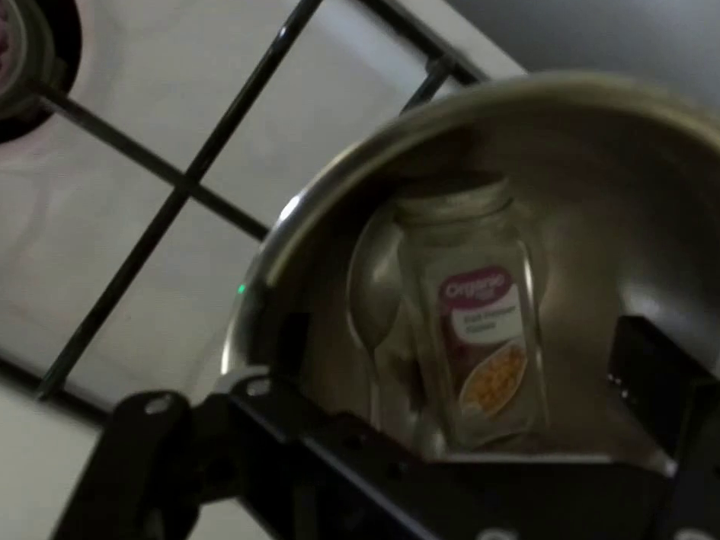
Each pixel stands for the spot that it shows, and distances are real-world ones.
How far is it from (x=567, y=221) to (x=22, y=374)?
23.2 cm

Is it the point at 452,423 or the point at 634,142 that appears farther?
the point at 452,423

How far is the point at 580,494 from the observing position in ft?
0.289

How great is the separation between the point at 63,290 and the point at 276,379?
0.185m

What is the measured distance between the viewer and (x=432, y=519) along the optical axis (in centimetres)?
7.2

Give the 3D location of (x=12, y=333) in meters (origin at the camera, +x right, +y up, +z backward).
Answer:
(-0.157, -0.029, -0.252)

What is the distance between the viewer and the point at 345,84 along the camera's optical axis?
270 mm

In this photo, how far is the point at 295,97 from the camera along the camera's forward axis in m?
0.265

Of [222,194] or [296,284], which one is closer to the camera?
[296,284]

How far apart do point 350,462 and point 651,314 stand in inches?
5.76

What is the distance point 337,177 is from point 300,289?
0.037 meters

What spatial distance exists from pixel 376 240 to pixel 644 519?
109 mm

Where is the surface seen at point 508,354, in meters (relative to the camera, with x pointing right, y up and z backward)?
(0.048, -0.027, -0.181)

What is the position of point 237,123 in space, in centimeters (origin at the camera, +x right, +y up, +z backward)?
(-4.9, 5.9, -22.5)

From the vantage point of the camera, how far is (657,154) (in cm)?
15.8

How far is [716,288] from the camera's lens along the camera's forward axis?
0.586ft

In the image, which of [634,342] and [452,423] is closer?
[634,342]

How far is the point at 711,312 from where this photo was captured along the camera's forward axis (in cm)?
18.2

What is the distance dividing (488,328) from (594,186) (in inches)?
2.17

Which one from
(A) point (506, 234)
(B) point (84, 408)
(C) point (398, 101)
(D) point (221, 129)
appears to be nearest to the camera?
(A) point (506, 234)

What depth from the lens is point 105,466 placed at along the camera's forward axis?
0.090 m

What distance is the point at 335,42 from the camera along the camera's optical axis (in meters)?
0.263

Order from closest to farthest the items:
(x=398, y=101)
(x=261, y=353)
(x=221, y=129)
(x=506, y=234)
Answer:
(x=261, y=353) → (x=506, y=234) → (x=221, y=129) → (x=398, y=101)
